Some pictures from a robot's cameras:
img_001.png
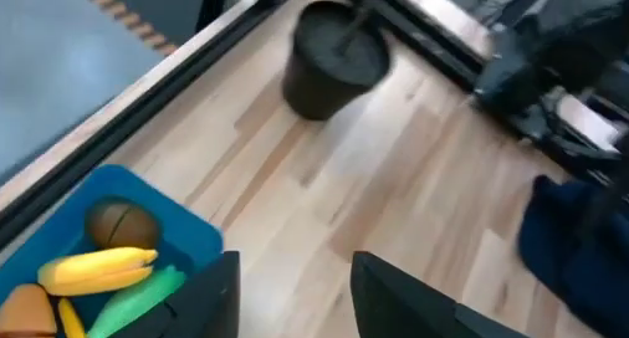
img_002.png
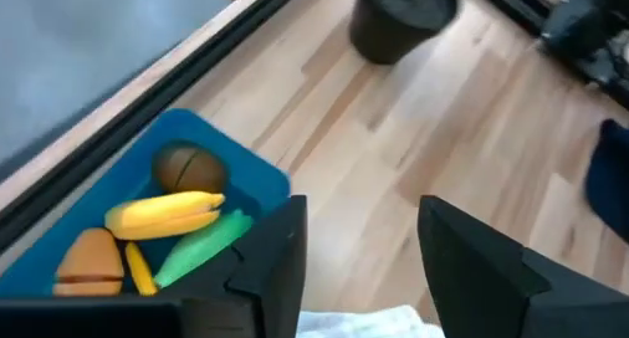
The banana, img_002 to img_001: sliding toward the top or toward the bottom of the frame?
Toward the bottom
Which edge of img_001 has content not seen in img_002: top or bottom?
Top
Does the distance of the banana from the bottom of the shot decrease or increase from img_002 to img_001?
Decrease
